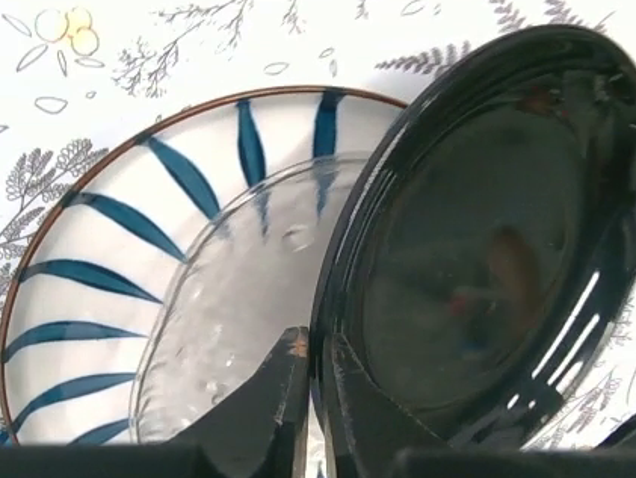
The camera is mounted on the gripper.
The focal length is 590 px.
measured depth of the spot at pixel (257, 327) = 8.1 inches.
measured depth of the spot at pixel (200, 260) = 8.0 inches.
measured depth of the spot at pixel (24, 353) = 7.6 inches.
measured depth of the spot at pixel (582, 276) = 8.3 inches.
